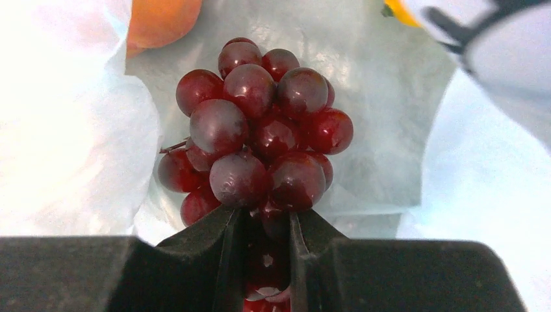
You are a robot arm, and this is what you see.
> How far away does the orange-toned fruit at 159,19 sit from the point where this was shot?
13.0cm.
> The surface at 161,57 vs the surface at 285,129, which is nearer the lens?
The surface at 285,129.
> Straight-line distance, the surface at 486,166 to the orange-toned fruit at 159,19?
19.2cm.
